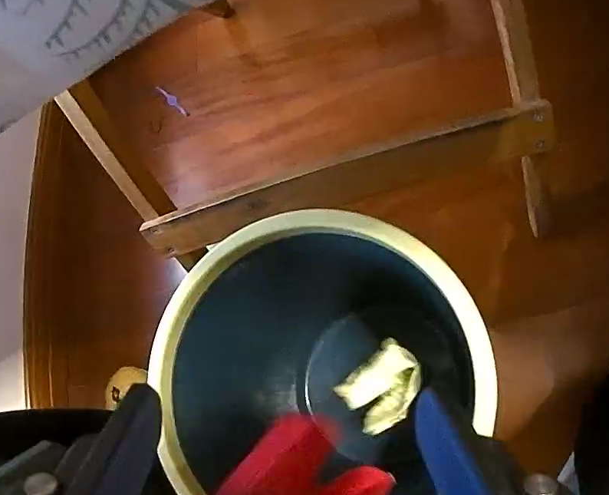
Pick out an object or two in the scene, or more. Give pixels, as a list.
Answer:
- red wrapper [309, 493]
- yellow wrapper [380, 377]

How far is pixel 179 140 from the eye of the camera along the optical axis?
0.70m

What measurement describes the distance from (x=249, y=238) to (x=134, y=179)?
188 millimetres

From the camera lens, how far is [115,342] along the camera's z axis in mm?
645

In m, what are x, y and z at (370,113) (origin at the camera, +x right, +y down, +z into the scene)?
(0.087, -0.174, 0.592)

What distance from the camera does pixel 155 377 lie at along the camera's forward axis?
31.3 centimetres

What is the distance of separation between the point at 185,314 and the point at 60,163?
0.60 m

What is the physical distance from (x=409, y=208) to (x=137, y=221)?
1.324 feet

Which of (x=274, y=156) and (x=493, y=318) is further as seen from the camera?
(x=274, y=156)

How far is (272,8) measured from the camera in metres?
0.70

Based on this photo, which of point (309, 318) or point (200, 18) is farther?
point (200, 18)

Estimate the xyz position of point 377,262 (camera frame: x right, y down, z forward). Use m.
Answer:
(0.054, 0.011, 0.341)

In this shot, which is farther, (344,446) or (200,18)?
(200,18)

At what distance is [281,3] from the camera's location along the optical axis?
69.8 centimetres

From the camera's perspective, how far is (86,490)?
2.78 inches

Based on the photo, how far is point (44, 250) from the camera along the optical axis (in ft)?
2.28

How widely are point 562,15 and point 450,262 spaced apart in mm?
389

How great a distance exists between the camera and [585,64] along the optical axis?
1.599ft
